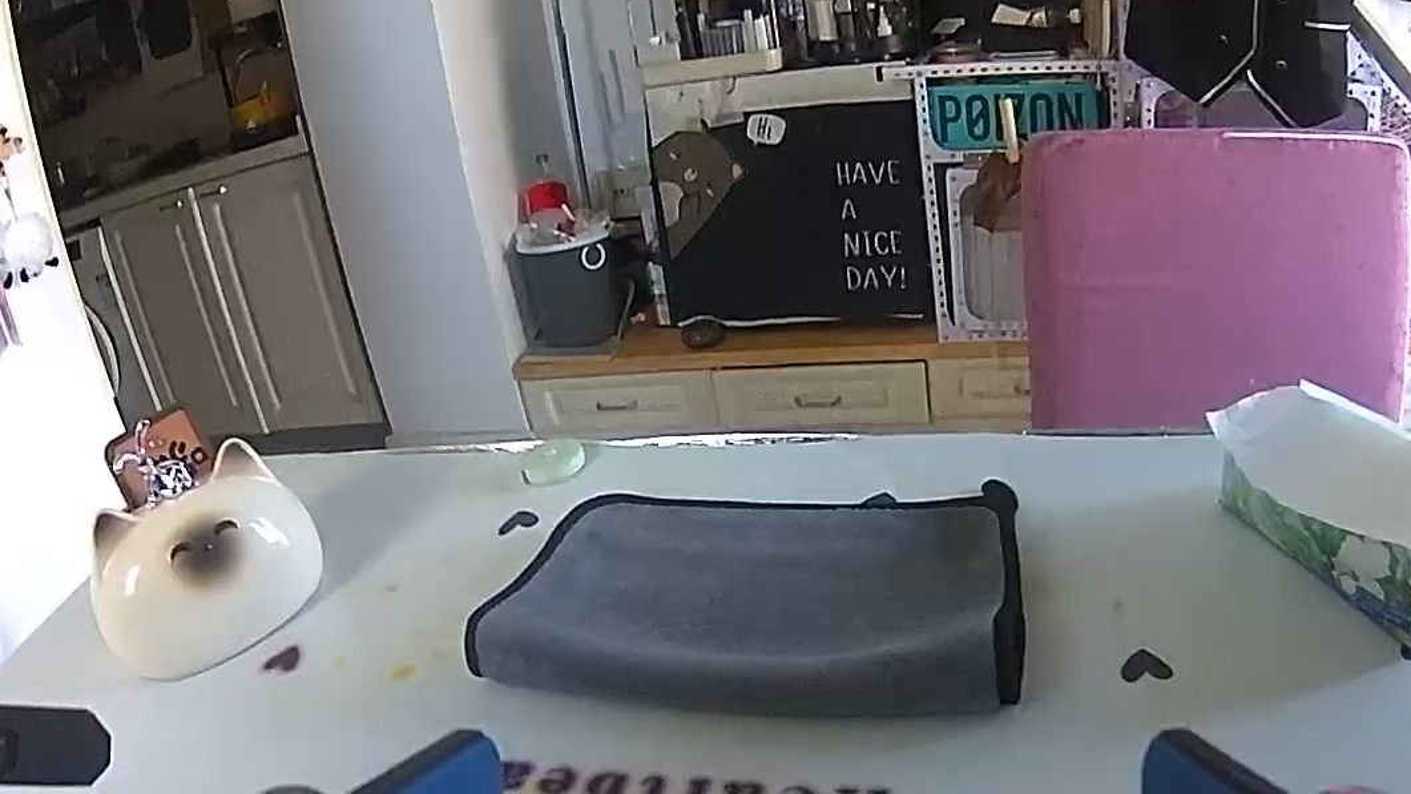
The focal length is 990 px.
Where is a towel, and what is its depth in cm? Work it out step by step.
Pixel: (757, 603)
Edge pixels: (469, 617), (1021, 597)
Span in pixels = √((1021 - 469)² + (617 - 597)²) = 552 px
Actual span ≈ 30.0 cm
Distance = focal length · actual span / span in pixels = 990 · 30.0 / 552 = 53.8 cm
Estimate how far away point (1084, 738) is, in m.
0.45
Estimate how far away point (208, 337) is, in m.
2.40
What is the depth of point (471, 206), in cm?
208.4
